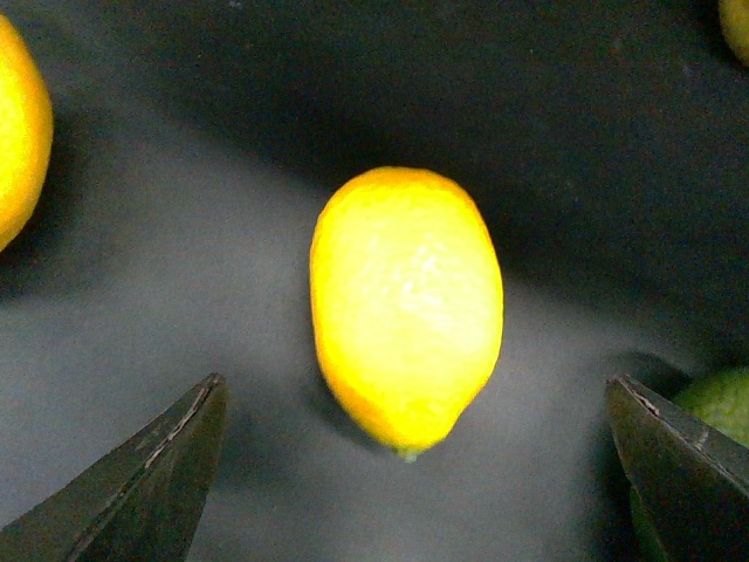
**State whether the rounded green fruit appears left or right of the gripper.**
right

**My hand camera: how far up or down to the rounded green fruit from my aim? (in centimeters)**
4.1 centimetres down

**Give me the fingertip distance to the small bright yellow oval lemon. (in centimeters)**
around 2.8 centimetres

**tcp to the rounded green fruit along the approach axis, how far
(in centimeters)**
around 4.0 centimetres

